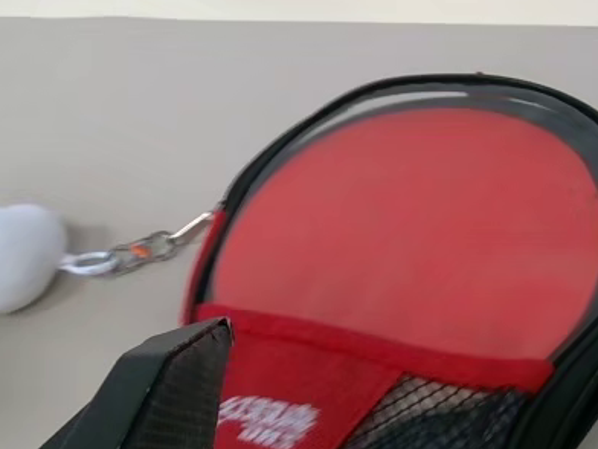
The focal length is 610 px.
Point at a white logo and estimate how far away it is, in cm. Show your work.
Pixel: (275, 423)
Edges: (262, 446), (270, 399)
Span in the image = sqrt((270 - 262)^2 + (446 - 399)^2) = 48 px
Actual span ≈ 1.5 cm
Depth = focal length * actual span / span in the image = 610 * 1.5 / 48 = 19.1 cm
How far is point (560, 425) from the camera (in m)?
0.183
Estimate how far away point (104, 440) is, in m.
0.064
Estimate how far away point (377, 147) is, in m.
0.284
